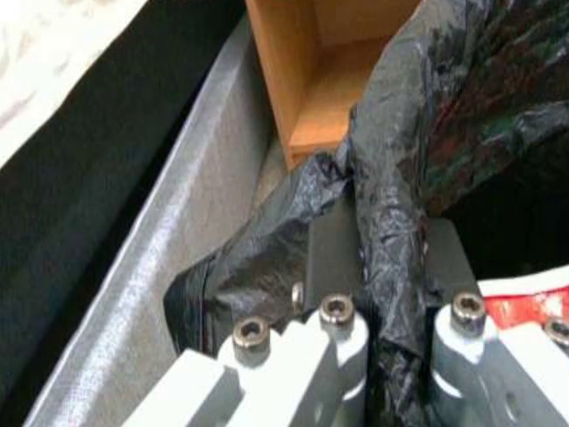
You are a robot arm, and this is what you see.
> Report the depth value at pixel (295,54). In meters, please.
Around 0.790 meters.
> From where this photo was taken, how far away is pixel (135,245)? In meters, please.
Around 0.489 meters.
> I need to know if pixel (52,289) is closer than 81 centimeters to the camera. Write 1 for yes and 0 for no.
1
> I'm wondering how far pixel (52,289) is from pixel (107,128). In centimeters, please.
Around 13.8 centimeters.
